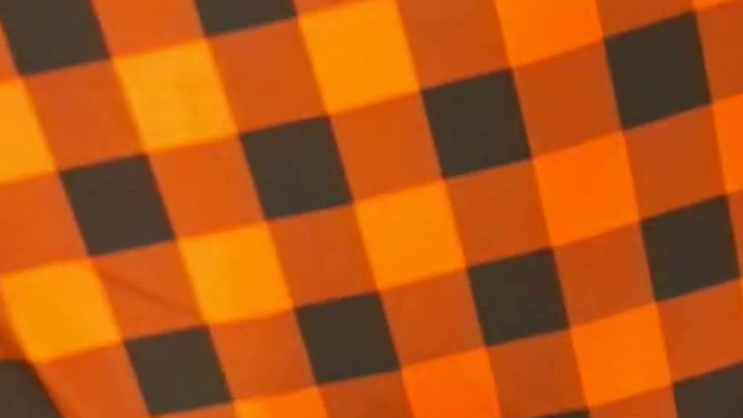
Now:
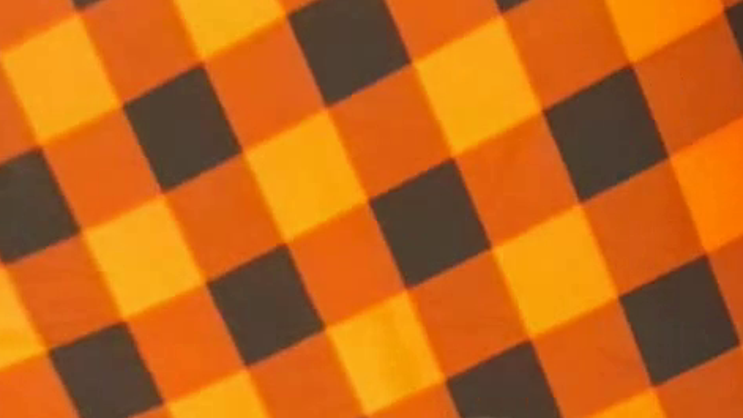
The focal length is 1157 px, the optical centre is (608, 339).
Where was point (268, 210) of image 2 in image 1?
out of view
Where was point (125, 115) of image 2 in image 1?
out of view
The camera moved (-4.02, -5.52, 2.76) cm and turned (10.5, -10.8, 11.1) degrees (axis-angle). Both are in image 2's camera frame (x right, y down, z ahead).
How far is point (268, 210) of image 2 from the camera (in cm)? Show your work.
Same point in image 1: out of view, so can't triangulate
Depth by eye ≈ 50.2 cm
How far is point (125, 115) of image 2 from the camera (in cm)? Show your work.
Same point in image 1: out of view, so can't triangulate
Depth by eye ≈ 50.2 cm
